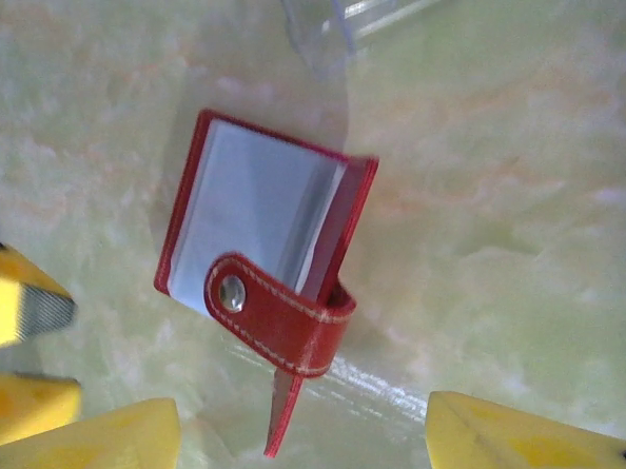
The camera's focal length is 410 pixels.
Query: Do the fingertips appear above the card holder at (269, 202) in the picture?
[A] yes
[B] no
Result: B
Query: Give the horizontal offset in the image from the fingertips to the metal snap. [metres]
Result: left by 0.019 metres
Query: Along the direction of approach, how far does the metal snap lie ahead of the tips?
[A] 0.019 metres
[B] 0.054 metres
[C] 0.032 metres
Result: C
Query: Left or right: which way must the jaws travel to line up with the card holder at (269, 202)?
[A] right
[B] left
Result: B
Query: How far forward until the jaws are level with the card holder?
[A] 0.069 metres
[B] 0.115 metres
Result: B
